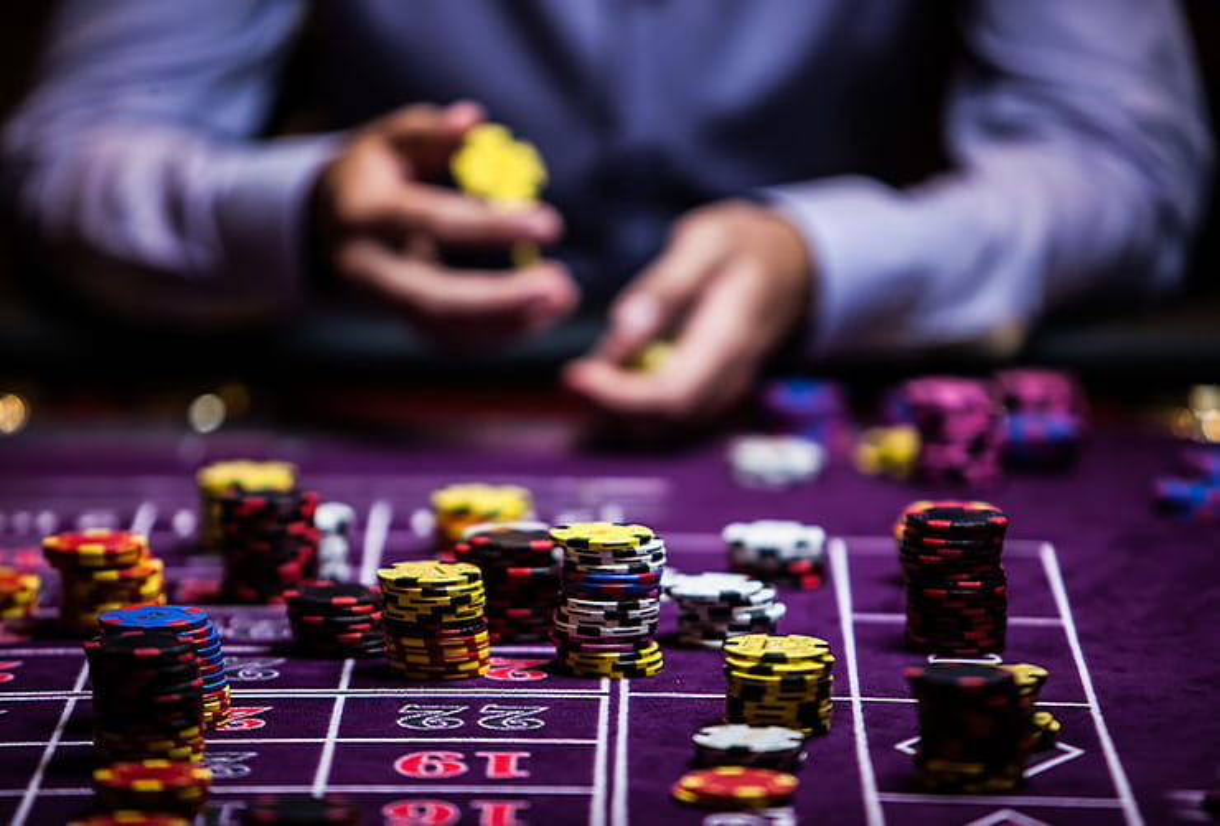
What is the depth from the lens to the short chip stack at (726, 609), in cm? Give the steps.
Edges: (676, 615), (786, 608)
Physical size parallel to the image plane ≈ 4.1 cm
Size in pixels = √((786 - 676)² + (615 - 608)²) = 110 px
Focal length ≈ 3190 px
Distance from the camera = focal length × physical size / size in pixels = 3190 × 4.1 / 110 = 118.9 cm
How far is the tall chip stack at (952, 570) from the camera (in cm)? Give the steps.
Edges: (951, 501), (951, 658)
Physical size parallel to the image plane ≈ 5.8 cm
Size in pixels = 658 - 501 = 157 px
Distance from the camera = focal length × physical size / size in pixels = 3190 × 5.8 / 157 = 117.8 cm
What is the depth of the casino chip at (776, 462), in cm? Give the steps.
Edges: (726, 459), (826, 459)
Physical size parallel to the image plane ≈ 4.8 cm
Size in pixels = 826 - 726 = 100 px
Distance from the camera = focal length × physical size / size in pixels = 3190 × 4.8 / 100 = 153.1 cm
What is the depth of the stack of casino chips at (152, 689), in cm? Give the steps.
Edges: (146, 631), (146, 759)
Physical size parallel to the image plane ≈ 4.3 cm
Size in pixels = 759 - 631 = 128 px
Distance from the camera = focal length × physical size / size in pixels = 3190 × 4.3 / 128 = 107.2 cm
